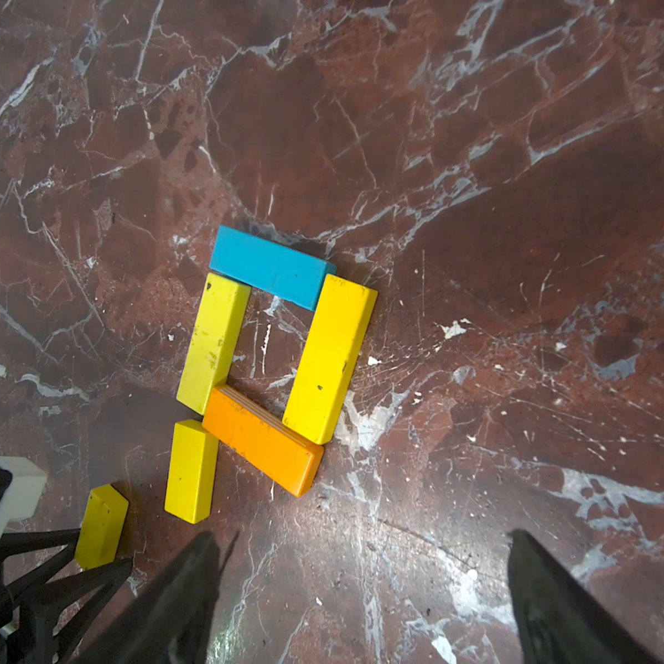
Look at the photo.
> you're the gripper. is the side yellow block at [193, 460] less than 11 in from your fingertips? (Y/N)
Y
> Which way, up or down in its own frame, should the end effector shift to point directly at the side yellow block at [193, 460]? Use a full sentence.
To aim directly at the side yellow block at [193, 460], the end effector must shift, in its own frame, down.
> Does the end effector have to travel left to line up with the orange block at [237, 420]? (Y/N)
Y
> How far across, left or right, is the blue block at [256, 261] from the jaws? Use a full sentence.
To line the gripper up with the blue block at [256, 261], it needs to move 6.9 cm left.
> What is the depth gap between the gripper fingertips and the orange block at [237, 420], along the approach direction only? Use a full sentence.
The along-axis distance from the fingertips to the orange block at [237, 420] works out to 13.3 cm.
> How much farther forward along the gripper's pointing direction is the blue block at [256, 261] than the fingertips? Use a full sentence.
In the gripper's forward direction, the gap from the tips to the blue block at [256, 261] measures 17.4 cm.
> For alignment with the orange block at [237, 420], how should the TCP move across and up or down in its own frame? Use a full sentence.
In the tool frame, pointing the fingers straight at the orange block at [237, 420] calls for a shift of 8.2 cm left and 7.0 cm down.
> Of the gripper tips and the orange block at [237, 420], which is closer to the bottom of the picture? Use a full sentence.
The gripper tips are nearer the bottom of the picture than the orange block at [237, 420].
